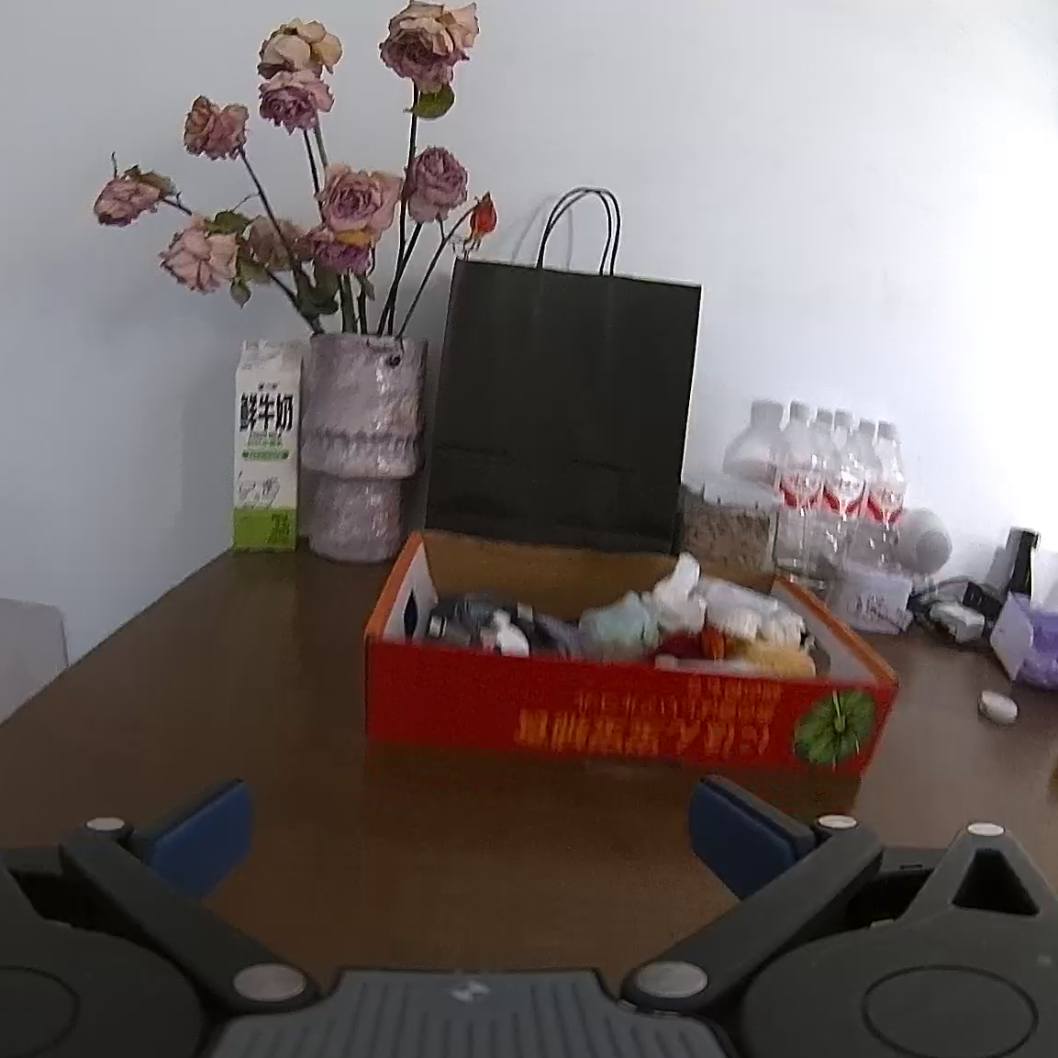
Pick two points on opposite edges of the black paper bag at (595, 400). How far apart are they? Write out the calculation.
Real size ≈ 24.9 cm
Edges: (440, 382), (688, 411)
Size in the image = √((688 - 440)² + (411 - 382)²) = 250 px
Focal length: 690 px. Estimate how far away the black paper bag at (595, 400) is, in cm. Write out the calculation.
Distance from the camera = focal length × real size / size in the image = 690 × 24.9 / 250 = 68.7 cm
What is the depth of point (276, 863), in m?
0.297
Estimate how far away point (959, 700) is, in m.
0.514
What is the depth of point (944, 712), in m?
0.488
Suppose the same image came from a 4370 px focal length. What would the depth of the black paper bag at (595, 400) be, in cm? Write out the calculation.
Distance from the camera = focal length × real size / size in the image = 4370 × 24.9 / 250 = 435.3 cm
